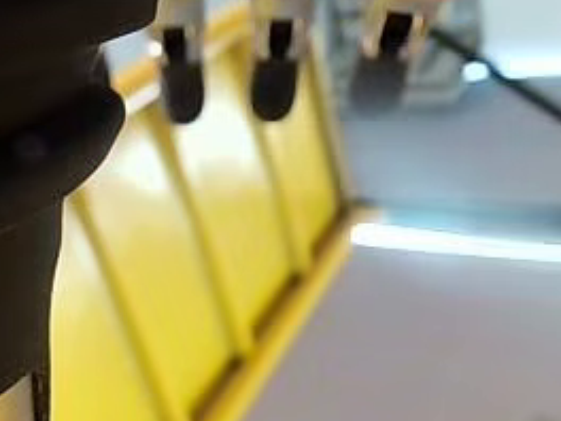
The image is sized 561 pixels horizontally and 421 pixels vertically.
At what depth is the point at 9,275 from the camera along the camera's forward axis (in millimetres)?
67

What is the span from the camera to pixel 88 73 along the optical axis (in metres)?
0.068

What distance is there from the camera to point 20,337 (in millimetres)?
72

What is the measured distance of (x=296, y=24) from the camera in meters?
0.151

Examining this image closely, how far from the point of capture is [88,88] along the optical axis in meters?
0.069
